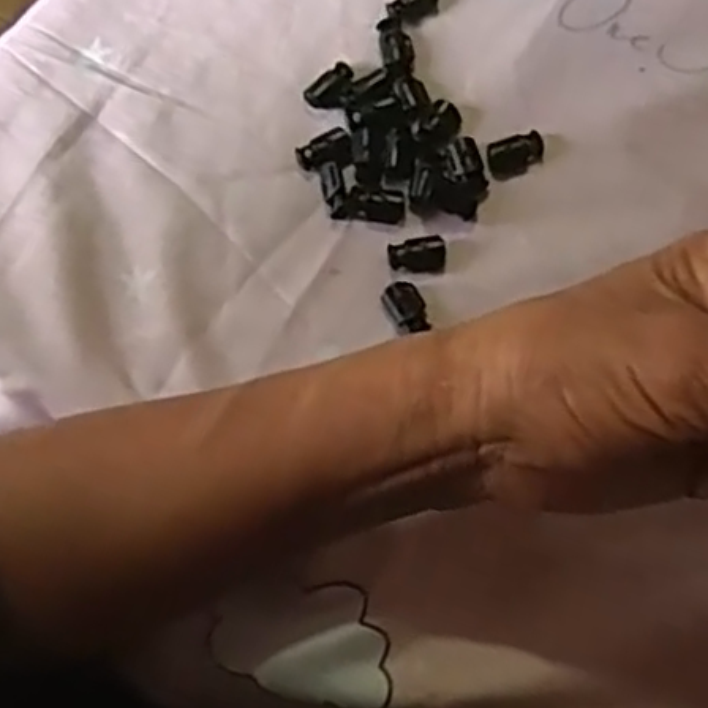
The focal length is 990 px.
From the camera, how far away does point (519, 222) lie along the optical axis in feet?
1.193

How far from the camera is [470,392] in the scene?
0.852ft

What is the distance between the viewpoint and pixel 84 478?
11.23 inches

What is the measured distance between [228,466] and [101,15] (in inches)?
8.38

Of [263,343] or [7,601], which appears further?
[263,343]

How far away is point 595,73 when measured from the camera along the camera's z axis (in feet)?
1.236

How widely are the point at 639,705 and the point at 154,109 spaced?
0.272 meters

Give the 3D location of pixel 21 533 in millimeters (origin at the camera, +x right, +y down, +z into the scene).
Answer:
(-90, 48, 284)

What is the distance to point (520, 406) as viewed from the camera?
25.3cm

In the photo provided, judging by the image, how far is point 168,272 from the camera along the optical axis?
1.189 ft

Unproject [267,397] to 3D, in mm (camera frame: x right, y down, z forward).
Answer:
(-24, 12, 284)

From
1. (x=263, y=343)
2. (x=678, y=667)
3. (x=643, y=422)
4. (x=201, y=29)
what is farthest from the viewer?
(x=201, y=29)

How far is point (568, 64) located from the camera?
378 mm

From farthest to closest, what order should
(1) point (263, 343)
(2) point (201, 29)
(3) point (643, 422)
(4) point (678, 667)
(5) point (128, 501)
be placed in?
1. (2) point (201, 29)
2. (1) point (263, 343)
3. (4) point (678, 667)
4. (5) point (128, 501)
5. (3) point (643, 422)

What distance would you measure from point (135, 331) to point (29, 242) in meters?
0.053

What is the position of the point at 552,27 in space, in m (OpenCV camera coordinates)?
(0.080, -0.131, 0.384)

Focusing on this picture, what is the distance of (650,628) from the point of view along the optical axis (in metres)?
0.322

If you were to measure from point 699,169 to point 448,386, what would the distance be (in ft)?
0.547

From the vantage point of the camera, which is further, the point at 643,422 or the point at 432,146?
the point at 432,146

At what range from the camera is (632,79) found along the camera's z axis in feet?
1.230

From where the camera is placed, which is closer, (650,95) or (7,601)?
(7,601)

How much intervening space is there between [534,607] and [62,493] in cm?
14.8
